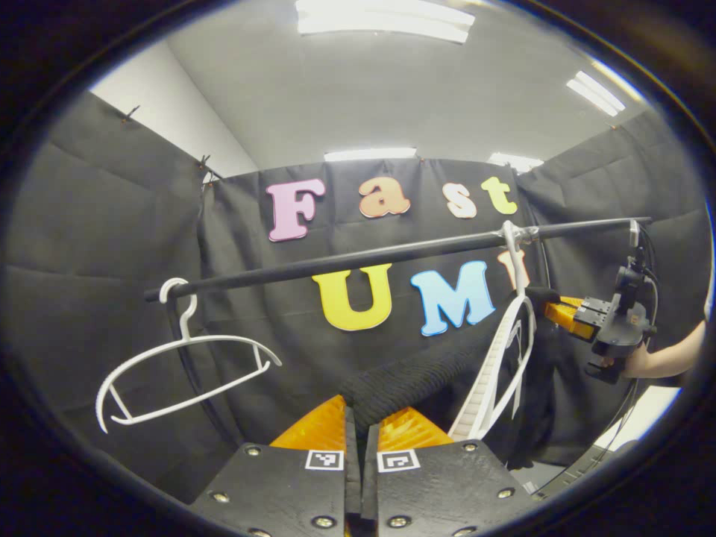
<question>Which of the rail at column 344, row 262 or pixel column 512, row 157 is the shorter distance from the camera? Return JSON.</question>
<answer>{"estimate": "rail at column 344, row 262"}</answer>
<question>Give me the range from the camera to pixel column 295, row 174. In millimetres, please. Return JSON.</question>
<answer>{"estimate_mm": 1022}</answer>
<question>Pixel column 359, row 219 — depth (millimetres)? Return JSON.</question>
<answer>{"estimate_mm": 1012}</answer>
